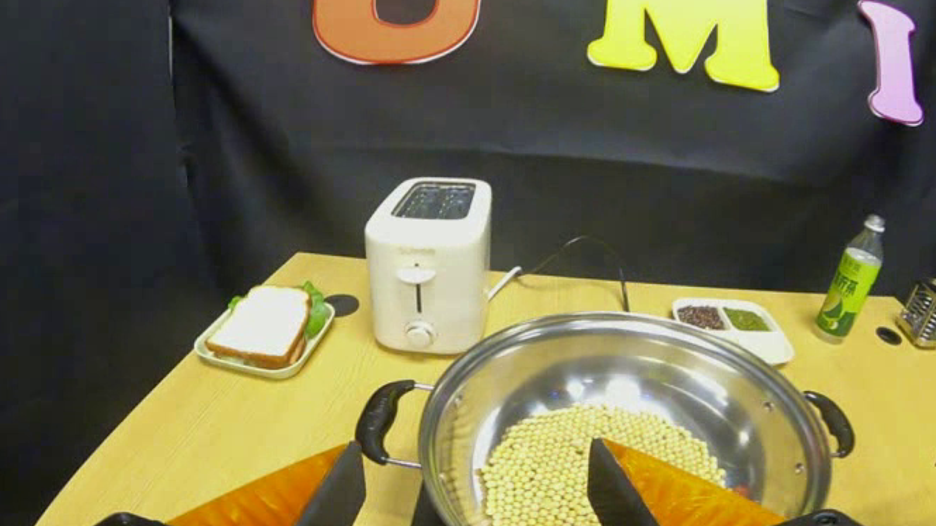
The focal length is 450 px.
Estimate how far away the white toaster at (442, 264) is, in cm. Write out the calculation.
Actual size ≈ 11.7 cm
Edge pixels: (368, 263), (488, 266)
Apparent size = √((488 − 368)² + (266 − 263)²) = 120 px
Depth = focal length × actual size ÷ apparent size = 450 × 11.7 ÷ 120 = 43.9 cm
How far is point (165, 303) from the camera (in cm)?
64.1
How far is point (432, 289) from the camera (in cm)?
42.7
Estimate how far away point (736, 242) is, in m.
0.707
